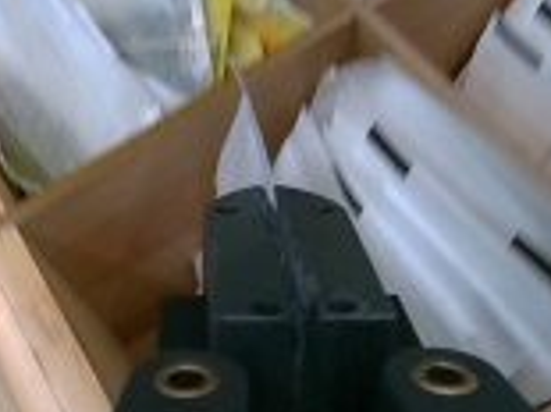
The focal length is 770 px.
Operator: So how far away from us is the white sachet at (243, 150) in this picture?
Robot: ~13.4 cm.
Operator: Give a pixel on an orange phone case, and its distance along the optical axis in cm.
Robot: Not in the image.
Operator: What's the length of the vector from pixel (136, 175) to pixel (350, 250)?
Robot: ~5.0 cm.
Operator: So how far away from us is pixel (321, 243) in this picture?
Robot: ~9.5 cm.
